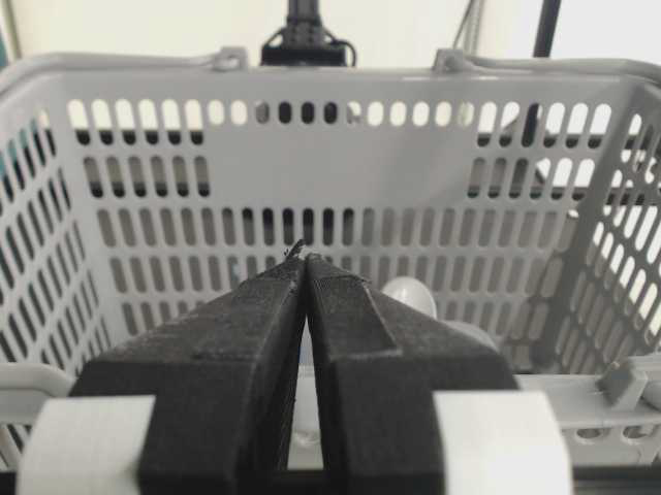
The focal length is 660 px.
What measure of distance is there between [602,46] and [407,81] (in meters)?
0.812

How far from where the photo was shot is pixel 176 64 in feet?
1.402

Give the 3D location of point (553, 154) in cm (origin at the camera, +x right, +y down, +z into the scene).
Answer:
(17.1, -6.5, 47.8)

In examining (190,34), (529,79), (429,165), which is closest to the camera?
(529,79)

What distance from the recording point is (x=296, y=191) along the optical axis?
19.79 inches

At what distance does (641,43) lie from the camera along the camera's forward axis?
3.578 ft

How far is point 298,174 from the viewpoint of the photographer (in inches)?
19.46

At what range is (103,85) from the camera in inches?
17.06

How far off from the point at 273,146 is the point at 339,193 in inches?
2.51

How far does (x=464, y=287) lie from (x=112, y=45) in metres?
0.770

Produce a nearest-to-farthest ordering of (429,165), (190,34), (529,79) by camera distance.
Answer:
(529,79) → (429,165) → (190,34)

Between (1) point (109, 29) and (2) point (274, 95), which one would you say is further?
(1) point (109, 29)

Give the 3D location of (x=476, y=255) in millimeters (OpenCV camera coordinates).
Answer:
(132, 10, 548)

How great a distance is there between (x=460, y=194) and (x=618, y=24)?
75.7cm

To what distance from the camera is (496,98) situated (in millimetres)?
442

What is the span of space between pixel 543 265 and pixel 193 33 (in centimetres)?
72.2

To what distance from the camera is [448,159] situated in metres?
0.488

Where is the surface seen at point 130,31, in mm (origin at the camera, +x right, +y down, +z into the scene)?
(-301, -340, 1052)

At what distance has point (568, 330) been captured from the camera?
0.542 m

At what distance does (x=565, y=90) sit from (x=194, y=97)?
0.811 ft

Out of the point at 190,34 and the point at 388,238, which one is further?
the point at 190,34

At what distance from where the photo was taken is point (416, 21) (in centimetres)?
102.9

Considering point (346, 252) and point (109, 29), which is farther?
point (109, 29)
